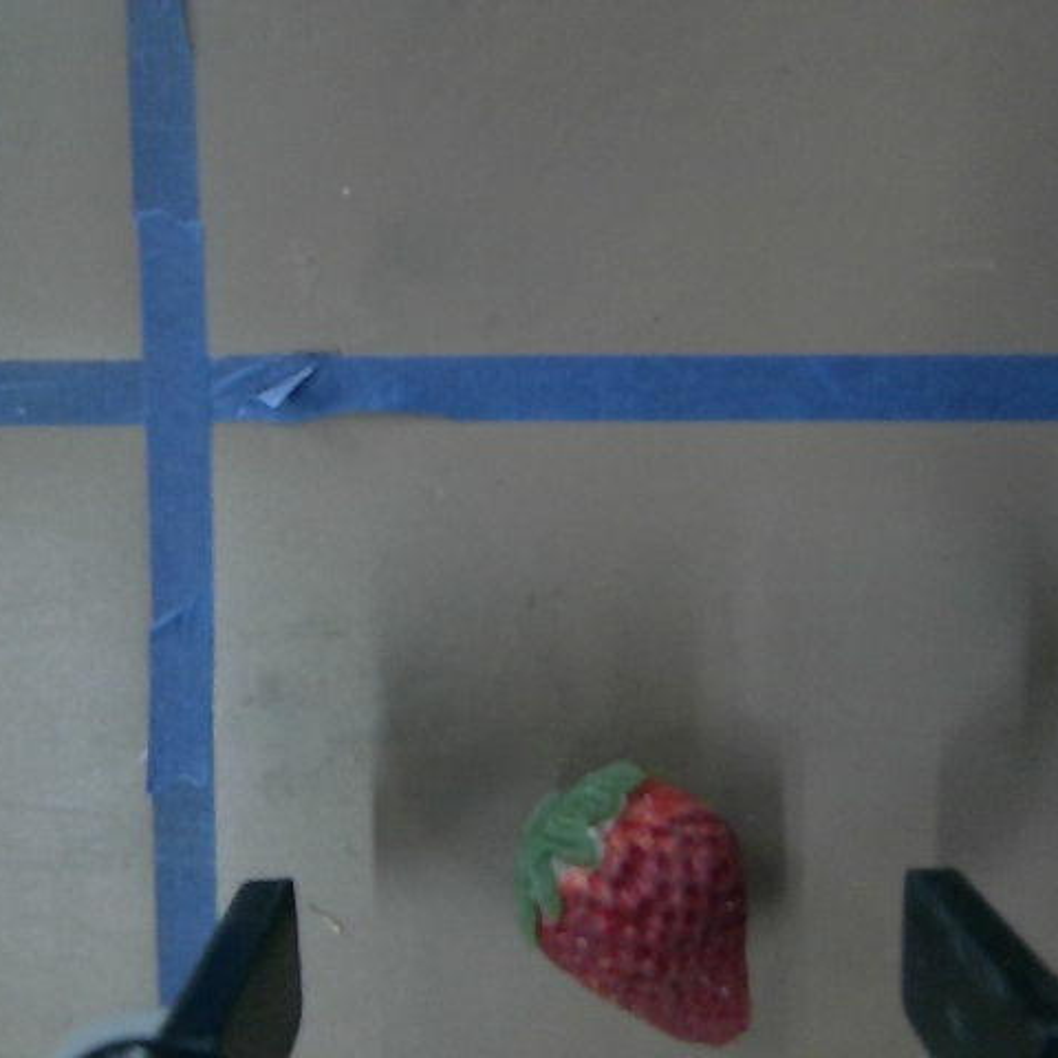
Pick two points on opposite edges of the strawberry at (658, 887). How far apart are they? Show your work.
Actual size ~ 2.9 cm
Edges: (598, 993), (705, 805)
Size in pixels = sqrt((705 - 598)**2 + (993 - 805)**2) = 216 px
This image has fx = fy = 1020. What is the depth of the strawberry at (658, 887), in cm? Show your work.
Depth = focal length * actual size / size in pixels = 1020 * 2.9 / 216 = 13.7 cm
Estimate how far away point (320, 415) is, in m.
0.16
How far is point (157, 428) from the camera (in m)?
0.16
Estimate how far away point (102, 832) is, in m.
0.16
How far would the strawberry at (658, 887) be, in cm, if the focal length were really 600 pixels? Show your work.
Depth = focal length * actual size / size in pixels = 600 * 2.9 / 216 = 8.1 cm
